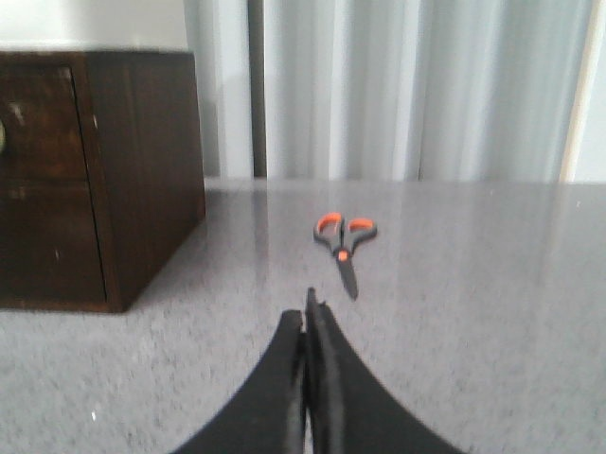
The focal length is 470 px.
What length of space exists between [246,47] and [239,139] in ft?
0.49

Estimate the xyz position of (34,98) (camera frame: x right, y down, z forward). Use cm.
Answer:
(-19.3, -8.5, 34.2)

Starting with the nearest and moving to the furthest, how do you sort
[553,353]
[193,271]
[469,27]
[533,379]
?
[533,379] → [553,353] → [193,271] → [469,27]

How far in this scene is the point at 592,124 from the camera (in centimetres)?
75.7

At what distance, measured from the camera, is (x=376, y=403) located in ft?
0.24

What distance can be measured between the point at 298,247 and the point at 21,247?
0.27 metres

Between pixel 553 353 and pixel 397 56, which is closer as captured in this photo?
pixel 553 353

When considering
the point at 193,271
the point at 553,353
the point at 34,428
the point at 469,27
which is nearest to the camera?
the point at 34,428

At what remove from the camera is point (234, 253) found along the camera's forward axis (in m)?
0.52

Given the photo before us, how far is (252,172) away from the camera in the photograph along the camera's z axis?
2.695 ft

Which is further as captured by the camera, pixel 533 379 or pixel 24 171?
pixel 24 171

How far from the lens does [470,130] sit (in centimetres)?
78.1

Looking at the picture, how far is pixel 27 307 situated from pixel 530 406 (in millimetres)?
400

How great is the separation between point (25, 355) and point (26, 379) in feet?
0.11

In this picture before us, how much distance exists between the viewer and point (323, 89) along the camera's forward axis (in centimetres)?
76.6

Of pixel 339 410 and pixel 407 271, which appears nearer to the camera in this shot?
pixel 339 410

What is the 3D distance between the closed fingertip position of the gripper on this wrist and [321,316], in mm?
14

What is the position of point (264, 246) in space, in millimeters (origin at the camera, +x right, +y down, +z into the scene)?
(-41, 35, 540)

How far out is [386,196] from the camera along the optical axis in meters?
0.74

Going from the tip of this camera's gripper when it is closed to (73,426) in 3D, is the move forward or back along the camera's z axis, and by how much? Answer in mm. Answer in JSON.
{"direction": "forward", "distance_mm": 168}

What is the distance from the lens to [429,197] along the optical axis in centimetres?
73.4

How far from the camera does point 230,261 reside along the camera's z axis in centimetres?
50.0

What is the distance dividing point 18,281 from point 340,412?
16.12 inches

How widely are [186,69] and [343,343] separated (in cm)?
49.8

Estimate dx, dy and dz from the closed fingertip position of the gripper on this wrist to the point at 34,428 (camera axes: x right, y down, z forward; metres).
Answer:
(-0.162, 0.096, 0.165)

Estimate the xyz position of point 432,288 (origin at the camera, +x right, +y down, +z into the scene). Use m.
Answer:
(0.126, 0.070, 0.445)

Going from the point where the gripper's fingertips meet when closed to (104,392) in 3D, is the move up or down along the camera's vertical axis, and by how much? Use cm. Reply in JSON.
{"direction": "down", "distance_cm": 8.5}
